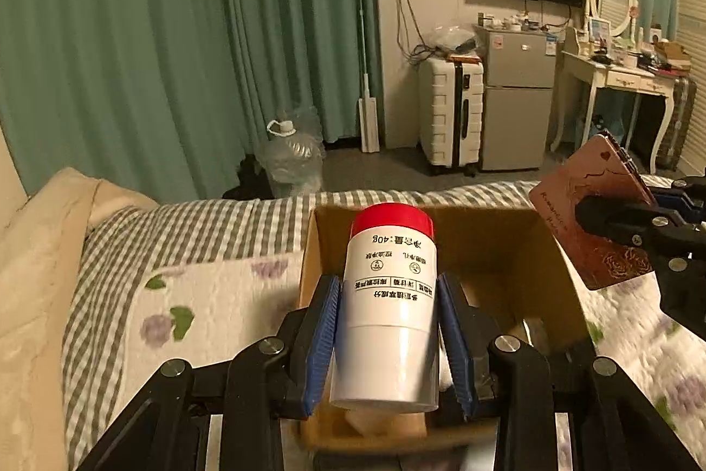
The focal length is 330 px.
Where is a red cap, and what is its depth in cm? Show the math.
Location: (393, 218)
Endpoints: (354, 219), (431, 221)
Size in pixels = sqrt((431 - 354)**2 + (221 - 219)**2) = 77 px
Real size ~ 3.1 cm
Depth = focal length * real size / size in pixels = 330 * 3.1 / 77 = 13.3 cm
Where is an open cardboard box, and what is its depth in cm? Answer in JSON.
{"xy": [507, 256], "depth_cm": 34.9}
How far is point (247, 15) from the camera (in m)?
1.698
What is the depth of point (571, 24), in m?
1.690
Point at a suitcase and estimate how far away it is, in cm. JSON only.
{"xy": [451, 115], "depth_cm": 164.1}
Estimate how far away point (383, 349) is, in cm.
9.2
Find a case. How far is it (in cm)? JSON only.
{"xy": [565, 193], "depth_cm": 14.9}
